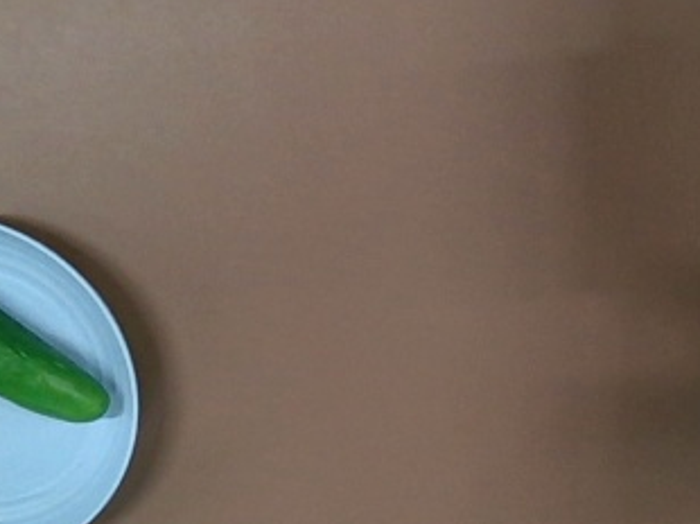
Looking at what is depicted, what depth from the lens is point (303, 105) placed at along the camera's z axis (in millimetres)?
534

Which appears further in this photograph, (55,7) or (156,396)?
(156,396)

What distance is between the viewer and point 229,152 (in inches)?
21.42

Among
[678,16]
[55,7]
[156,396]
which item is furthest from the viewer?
[156,396]

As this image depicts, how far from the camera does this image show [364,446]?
570 mm

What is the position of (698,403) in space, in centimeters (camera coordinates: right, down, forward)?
(22.6, 9.2, 54.1)

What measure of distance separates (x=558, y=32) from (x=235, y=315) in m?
0.265

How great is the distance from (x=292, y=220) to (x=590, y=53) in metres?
0.208

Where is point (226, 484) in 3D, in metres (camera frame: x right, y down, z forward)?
(-0.079, 0.146, 0.585)

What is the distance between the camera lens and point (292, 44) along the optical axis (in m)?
0.528

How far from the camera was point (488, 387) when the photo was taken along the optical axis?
554mm

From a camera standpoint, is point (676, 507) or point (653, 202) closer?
point (653, 202)

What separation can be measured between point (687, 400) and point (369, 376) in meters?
0.207

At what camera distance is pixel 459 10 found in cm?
51.4

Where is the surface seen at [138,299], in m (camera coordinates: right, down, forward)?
(-0.131, 0.024, 0.567)

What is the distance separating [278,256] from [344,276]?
4.2 cm

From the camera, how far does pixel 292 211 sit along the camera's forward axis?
0.546 metres

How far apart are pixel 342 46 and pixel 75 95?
163mm

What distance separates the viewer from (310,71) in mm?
530

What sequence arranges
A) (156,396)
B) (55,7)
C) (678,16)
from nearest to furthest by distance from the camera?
(678,16) < (55,7) < (156,396)

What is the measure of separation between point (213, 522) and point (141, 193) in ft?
0.727

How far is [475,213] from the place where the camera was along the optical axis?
0.535 metres
